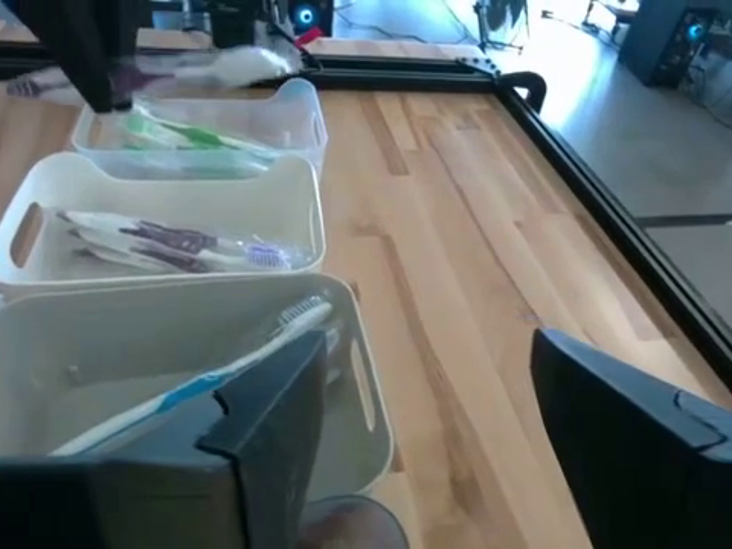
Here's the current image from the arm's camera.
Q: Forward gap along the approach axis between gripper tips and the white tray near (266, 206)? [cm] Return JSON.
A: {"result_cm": 31.6}
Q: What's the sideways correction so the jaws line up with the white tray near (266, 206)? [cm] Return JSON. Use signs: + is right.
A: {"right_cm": -11.9}
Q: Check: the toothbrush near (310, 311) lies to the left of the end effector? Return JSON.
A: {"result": true}
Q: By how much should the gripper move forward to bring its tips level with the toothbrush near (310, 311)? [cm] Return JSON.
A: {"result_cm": 17.0}
